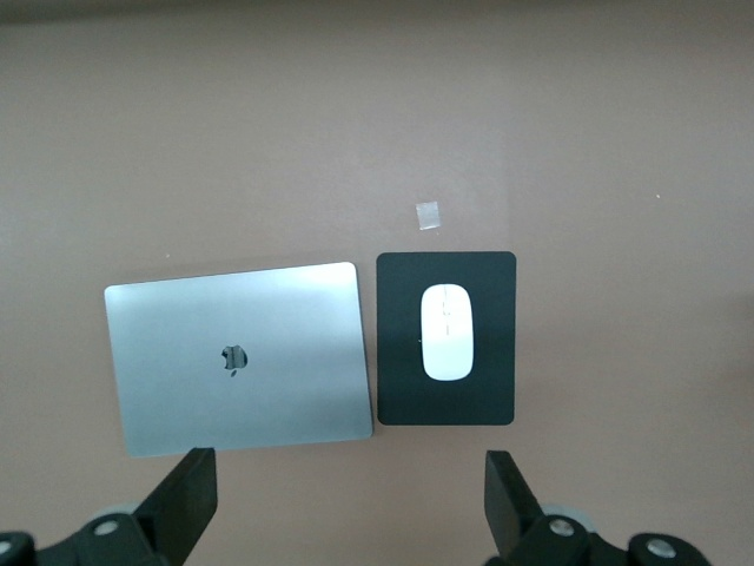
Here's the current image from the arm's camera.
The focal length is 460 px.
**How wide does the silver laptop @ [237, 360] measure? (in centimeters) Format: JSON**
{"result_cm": 21.0}

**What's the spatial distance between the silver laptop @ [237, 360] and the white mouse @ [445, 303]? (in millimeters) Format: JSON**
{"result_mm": 255}

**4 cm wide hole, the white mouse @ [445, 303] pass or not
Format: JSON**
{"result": false}

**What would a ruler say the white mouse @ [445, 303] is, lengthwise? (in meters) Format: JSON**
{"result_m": 0.112}

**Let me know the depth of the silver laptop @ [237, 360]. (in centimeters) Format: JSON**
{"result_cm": 54.1}

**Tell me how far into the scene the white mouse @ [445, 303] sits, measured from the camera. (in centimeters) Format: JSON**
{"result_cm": 52.7}

